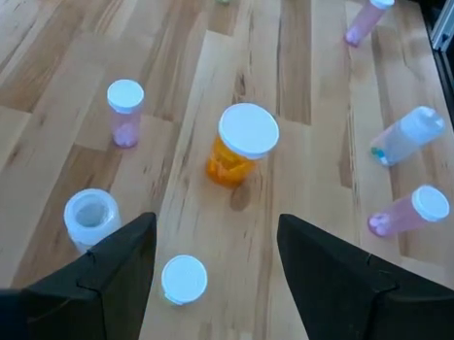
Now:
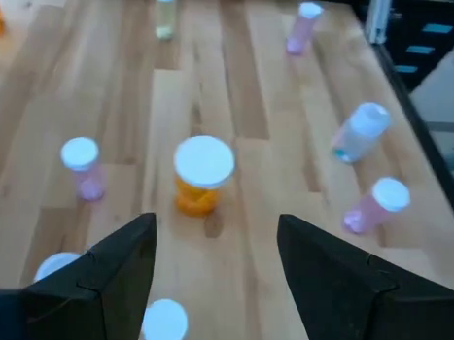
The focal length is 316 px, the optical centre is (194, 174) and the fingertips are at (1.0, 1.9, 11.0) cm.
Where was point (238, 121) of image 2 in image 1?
[282, 100]
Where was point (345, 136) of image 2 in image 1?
[389, 137]
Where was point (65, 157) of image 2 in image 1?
[110, 97]
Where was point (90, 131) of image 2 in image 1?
[135, 78]
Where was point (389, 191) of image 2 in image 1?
[429, 200]
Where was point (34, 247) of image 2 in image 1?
[61, 180]
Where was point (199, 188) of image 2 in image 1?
[236, 157]
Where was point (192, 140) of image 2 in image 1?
[241, 106]
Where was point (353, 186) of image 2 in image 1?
[386, 189]
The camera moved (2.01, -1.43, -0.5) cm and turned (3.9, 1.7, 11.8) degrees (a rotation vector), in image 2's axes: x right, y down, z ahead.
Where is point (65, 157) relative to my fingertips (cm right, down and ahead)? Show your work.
Match in image 1: (110, 97)
Lens distortion: small
Corrected for the turn = (110, 97) rotated by (-3.9, -1.7, -11.8) degrees = (89, 138)
Shift in x = 89 - 65 = 24 px
Pixels from centre = 89 - 194 = -105 px
Depth = (focal length · move right - pixels from centre · move ahead) / shift = (316 · 2.01 - (-105) · (-0.5)) / 24 = (635.16 - 52.5) / 24 = 582.66 / 24 = 24.3 cm
Right of the camera = (x - centre x) · depth / focal length = (65 - 194) · 24.3 / 316 = -9.9 cm
Down from the camera = (y - centre y) · depth / focal length = (157 - 174) · 24.3 / 316 = -1.3 cm
Offset = (right, down, depth) - fingertips = (-9.9, -1.3, 24.3) - (1.0, 1.9, 11.0) = (-10.9, -3.2, 13.3) cm
Would closing now pinch that exact spot? no
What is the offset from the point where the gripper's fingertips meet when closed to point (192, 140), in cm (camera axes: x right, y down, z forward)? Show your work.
Match in image 1: (241, 106)
Lens distortion: small
Corrected for the turn = (241, 106) rotated by (-3.9, -1.7, -11.8) degrees = (219, 121)
Shift in x = 219 - 192 = 27 px
Pixels from centre = 219 - 194 = 25 px
Depth = (focal length · move right - pixels from centre · move ahead) / shift = (316 · 2.01 - 25 · (-0.5)) / 27 = (635.16 - (-12.5)) / 27 = 647.66 / 27 = 24.0 cm
Right of the camera = (x - centre x) · depth / focal length = (192 - 194) · 24.0 / 316 = -0.2 cm
Down from the camera = (y - centre y) · depth / focal length = (140 - 174) · 24.0 / 316 = -2.6 cm
Offset = (right, down, depth) - fingertips = (-0.2, -2.6, 24.0) - (1.0, 1.9, 11.0) = (-1.2, -4.5, 13.0) cm
Would closing now pinch that exact spot? no
